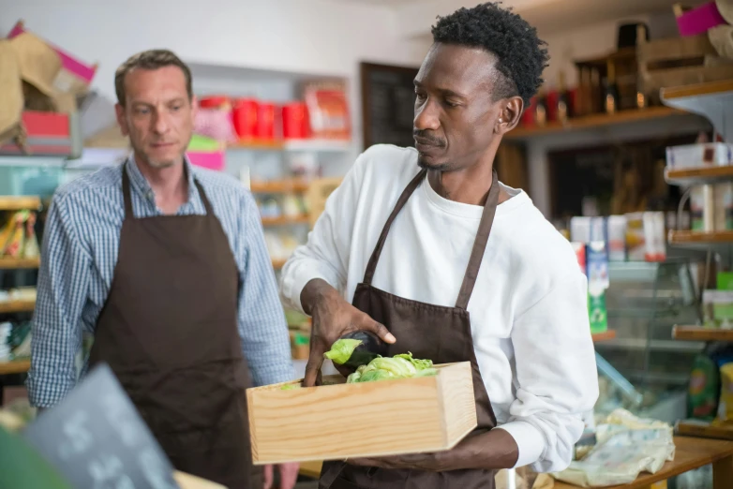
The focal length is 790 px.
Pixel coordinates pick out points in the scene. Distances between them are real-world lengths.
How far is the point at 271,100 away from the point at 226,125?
129 centimetres

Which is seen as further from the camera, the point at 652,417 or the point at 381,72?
the point at 381,72

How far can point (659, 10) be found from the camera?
314 inches

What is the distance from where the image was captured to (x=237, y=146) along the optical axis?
7070 millimetres

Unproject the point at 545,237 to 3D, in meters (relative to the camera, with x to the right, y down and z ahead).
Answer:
(0.36, -0.01, 1.60)

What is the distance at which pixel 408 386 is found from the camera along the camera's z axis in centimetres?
128

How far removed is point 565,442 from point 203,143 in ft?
16.4

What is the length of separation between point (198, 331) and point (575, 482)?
130 cm

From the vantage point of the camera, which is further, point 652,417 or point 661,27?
point 661,27

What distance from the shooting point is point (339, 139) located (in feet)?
26.1

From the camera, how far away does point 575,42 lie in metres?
8.74

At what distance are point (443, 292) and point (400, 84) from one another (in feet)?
24.0

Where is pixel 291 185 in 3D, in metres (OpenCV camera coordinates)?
(-0.68, -0.54, 7.18)

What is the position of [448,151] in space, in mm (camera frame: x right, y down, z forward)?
(165, -188, 1595)

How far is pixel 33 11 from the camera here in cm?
613

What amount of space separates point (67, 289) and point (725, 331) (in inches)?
102

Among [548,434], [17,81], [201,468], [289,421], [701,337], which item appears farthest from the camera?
[17,81]

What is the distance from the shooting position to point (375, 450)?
130 centimetres

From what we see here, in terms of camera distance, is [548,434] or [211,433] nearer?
[548,434]

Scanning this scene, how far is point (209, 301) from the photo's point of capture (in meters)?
2.40

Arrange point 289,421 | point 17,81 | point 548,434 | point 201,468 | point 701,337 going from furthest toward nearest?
1. point 17,81
2. point 701,337
3. point 201,468
4. point 548,434
5. point 289,421

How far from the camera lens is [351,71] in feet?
26.9

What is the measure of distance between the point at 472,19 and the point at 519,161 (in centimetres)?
768
